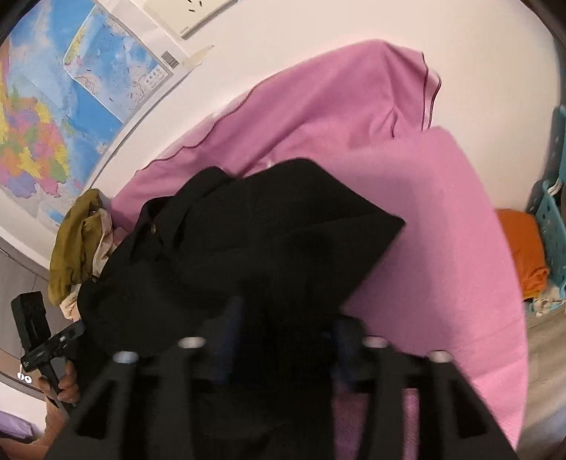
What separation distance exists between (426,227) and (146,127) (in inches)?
15.73

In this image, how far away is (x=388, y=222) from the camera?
0.130 meters

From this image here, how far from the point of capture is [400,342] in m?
0.104

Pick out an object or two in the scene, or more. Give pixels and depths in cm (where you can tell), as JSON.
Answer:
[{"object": "orange cloth", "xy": [524, 254]}, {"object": "socket plate", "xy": [190, 4]}, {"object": "cover", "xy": [446, 224], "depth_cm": 12.1}, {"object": "map", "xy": [56, 109]}]

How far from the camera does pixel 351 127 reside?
0.866ft

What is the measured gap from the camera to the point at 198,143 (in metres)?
0.305

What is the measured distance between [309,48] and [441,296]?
0.944 feet

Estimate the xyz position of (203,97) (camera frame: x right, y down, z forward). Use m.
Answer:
(-0.111, -0.190, 0.271)

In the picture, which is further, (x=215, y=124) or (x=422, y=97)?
(x=215, y=124)

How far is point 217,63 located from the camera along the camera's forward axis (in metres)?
0.230

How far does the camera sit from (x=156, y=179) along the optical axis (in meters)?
0.370

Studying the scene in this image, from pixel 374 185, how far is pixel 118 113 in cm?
39.1

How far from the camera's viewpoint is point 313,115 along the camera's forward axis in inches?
10.45

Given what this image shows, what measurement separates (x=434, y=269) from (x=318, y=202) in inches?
3.55

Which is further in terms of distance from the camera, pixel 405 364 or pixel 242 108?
pixel 242 108

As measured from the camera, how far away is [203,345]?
0.249 feet

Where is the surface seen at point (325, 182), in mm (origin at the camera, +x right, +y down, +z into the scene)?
(33, -36, 169)

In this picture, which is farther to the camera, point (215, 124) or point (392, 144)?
point (215, 124)
